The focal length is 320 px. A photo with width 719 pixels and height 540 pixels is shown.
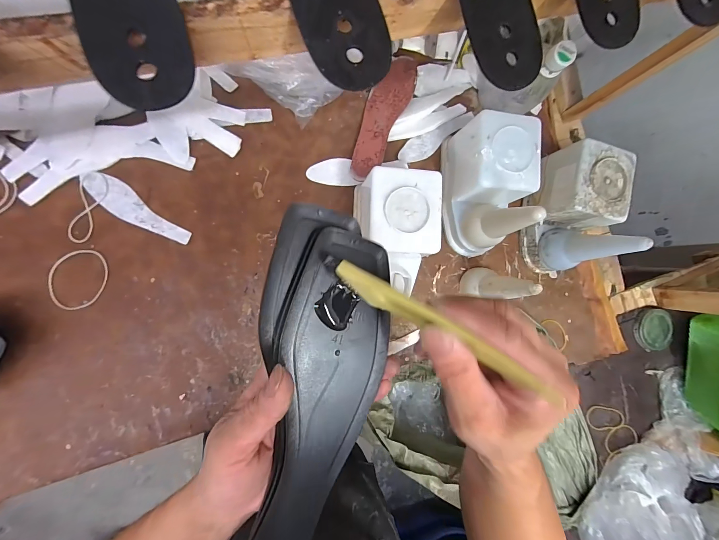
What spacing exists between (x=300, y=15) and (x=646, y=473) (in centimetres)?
81.9

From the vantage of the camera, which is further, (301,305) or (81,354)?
(81,354)

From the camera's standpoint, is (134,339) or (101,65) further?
(134,339)

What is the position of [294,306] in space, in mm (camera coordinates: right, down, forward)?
(-40, 22, 194)

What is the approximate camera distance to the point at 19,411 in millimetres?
436

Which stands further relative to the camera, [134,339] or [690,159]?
[690,159]

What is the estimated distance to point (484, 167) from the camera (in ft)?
1.438

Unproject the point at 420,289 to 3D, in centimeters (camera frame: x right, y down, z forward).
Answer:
(10.3, 3.2, 53.5)

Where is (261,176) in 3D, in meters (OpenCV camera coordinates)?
(-0.156, -0.148, 0.499)

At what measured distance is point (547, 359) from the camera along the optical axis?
0.537ft

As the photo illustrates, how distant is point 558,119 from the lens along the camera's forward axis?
1.966ft

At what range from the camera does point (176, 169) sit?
0.474 metres

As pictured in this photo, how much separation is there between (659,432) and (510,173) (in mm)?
579

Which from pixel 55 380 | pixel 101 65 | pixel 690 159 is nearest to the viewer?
pixel 101 65

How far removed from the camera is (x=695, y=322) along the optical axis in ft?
1.884

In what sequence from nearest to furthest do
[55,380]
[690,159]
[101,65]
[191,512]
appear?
[101,65]
[191,512]
[55,380]
[690,159]

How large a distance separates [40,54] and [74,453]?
525 mm

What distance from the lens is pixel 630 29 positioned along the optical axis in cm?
21.7

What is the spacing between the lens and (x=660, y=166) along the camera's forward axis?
0.842 m

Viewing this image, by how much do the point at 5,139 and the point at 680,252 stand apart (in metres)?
1.379

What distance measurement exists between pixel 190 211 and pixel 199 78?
0.642ft

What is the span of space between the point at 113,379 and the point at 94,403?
1.65 inches

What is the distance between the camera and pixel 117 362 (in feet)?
1.495
